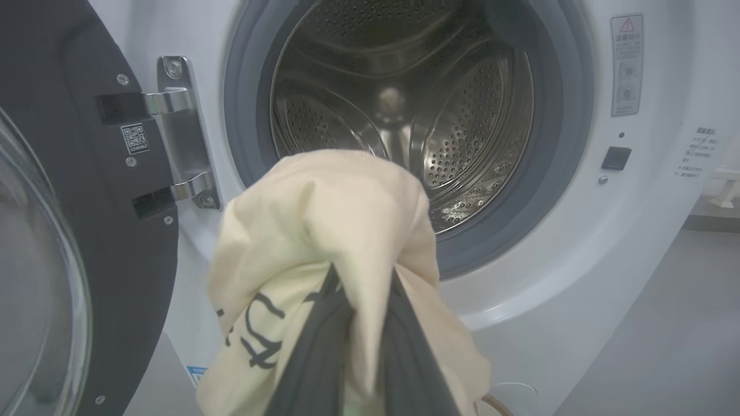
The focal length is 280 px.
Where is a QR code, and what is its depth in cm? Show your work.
Pixel: (132, 130)
Edges: (131, 125), (139, 152)
Size in pixels = √((139 - 131)² + (152 - 125)²) = 28 px
True size ≈ 2.0 cm
Distance from the camera = focal length × true size / size in pixels = 280 × 2.0 / 28 = 20.0 cm
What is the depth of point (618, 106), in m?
0.242
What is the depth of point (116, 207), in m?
0.199
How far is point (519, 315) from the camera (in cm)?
34.0
